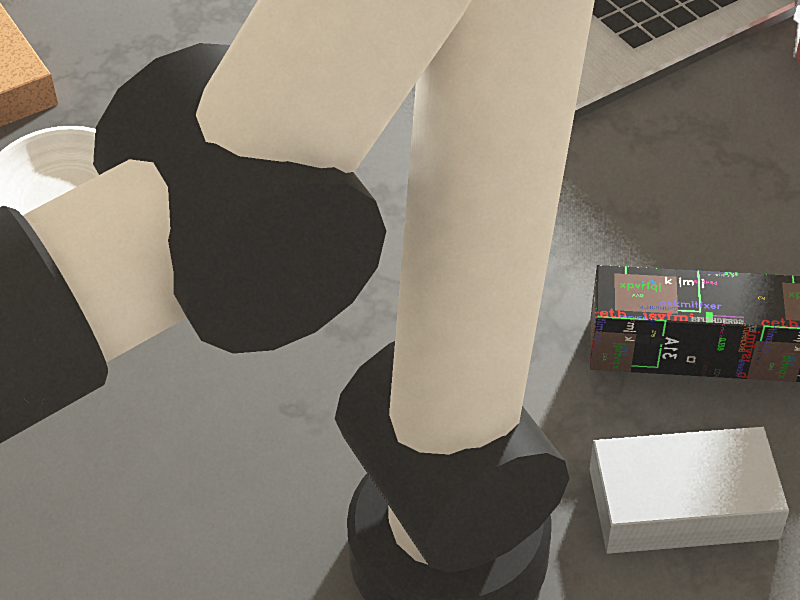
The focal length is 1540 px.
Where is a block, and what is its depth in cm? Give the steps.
Location: (687, 490)
Endpoints: (595, 497), (779, 482)
Size in pixels = √((779 − 595)² + (497 − 482)²) = 185 px
Real size ≈ 9.2 cm
Depth = focal length × real size ÷ size in pixels = 1540 × 9.2 ÷ 185 = 76.6 cm
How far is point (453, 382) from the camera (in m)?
0.626
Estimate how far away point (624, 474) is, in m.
0.770
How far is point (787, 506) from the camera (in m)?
0.757
